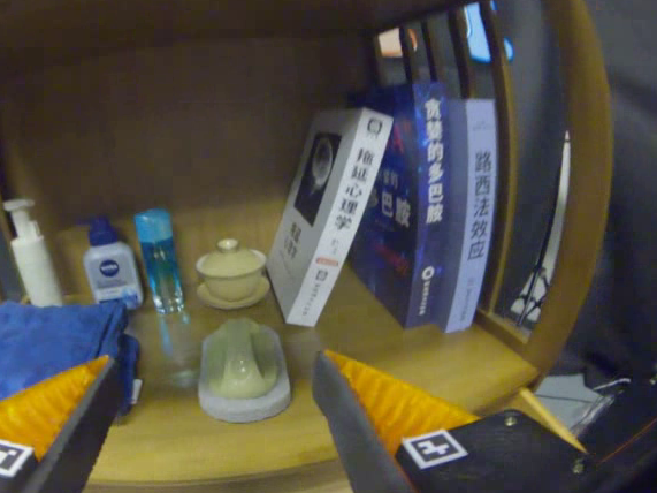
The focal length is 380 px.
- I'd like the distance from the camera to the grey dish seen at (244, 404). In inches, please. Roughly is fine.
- 10 inches
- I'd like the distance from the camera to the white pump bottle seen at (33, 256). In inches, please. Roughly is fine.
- 13 inches
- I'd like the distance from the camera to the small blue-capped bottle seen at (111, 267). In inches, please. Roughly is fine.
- 15 inches
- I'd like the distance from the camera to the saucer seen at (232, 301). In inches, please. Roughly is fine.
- 17 inches
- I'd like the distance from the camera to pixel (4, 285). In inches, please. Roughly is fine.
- 13 inches
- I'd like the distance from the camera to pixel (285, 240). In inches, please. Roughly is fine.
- 19 inches
